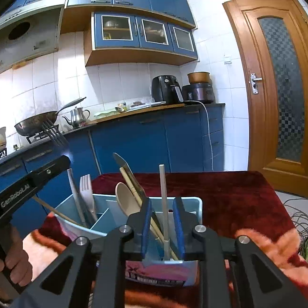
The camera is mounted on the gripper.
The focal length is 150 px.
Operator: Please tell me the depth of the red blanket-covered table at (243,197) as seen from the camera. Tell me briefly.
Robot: Depth: 268 mm.
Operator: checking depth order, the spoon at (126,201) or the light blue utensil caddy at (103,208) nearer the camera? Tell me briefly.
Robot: The spoon, by the look of it.
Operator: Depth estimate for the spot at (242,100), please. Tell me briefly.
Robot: Estimated at 1108 mm.
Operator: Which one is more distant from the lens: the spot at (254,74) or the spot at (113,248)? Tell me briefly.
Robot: The spot at (254,74), by depth.
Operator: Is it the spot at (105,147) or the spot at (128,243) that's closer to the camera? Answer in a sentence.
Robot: That's the spot at (128,243).
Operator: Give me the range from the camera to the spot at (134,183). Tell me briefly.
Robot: Looks like 159 mm.
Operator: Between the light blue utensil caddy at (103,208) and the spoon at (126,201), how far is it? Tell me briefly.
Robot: 70 mm or so.
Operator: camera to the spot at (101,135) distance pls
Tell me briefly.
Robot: 707 mm or so.
